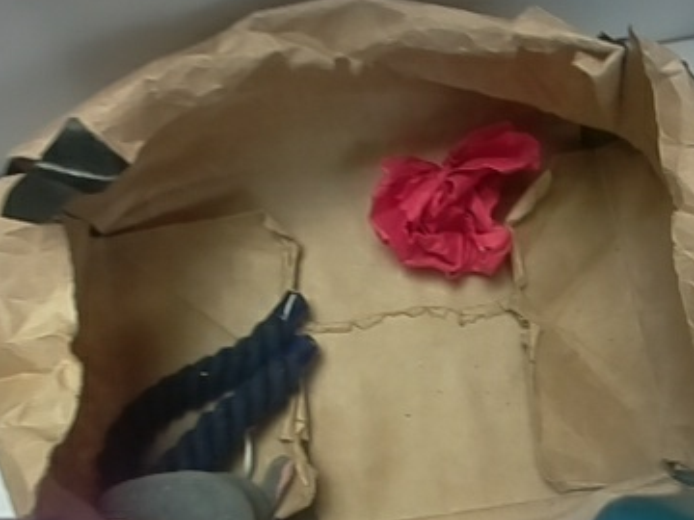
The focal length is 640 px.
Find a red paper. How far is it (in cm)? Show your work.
Pixel: (434, 208)
Edge pixels: (432, 267), (469, 135)
Span in the image = sqrt((469 - 432)^2 + (267 - 135)^2) = 137 px
Physical span ≈ 5.6 cm
Depth = focal length * physical span / span in the image = 640 * 5.6 / 137 = 26.2 cm
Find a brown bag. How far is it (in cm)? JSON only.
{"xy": [473, 413], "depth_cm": 28.1}
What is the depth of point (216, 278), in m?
0.299
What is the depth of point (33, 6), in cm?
21.6
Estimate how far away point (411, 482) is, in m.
0.279
